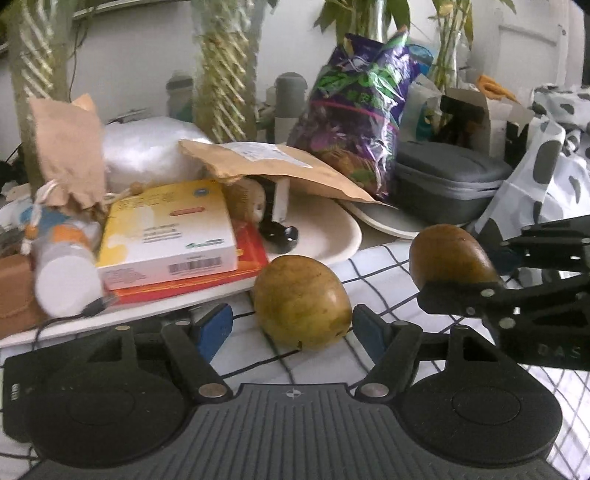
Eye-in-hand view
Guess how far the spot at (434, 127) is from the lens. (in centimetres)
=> 40.2 cm, roughly.
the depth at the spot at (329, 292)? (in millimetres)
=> Around 137 mm.
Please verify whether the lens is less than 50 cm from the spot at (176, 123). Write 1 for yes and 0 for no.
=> 1
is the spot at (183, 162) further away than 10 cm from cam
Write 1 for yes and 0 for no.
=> 1
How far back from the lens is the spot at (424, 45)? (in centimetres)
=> 69.8 cm, roughly.
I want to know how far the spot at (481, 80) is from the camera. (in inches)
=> 19.7 in or so.
